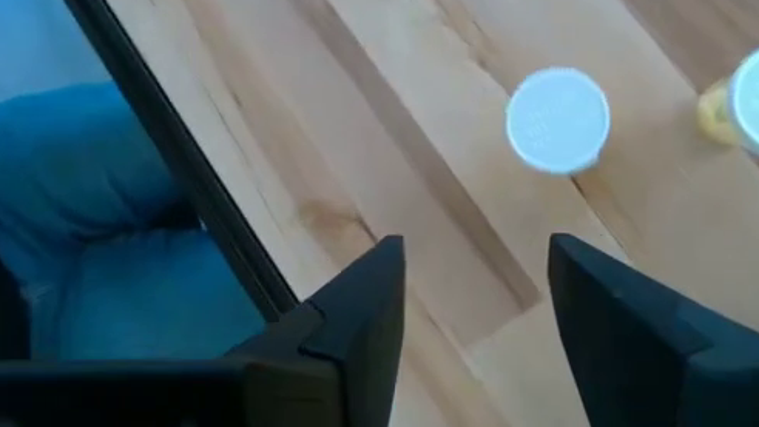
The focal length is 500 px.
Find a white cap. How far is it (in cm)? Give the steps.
Location: (559, 105)
Edge pixels: (557, 68), (557, 173)
Span in pixels = 173 − 68 = 105 px
Actual span ≈ 2.7 cm
Distance from the camera = focal length × actual span / span in pixels = 500 × 2.7 / 105 = 12.9 cm
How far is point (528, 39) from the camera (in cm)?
19.1
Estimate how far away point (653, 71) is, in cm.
17.9
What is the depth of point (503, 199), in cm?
19.9
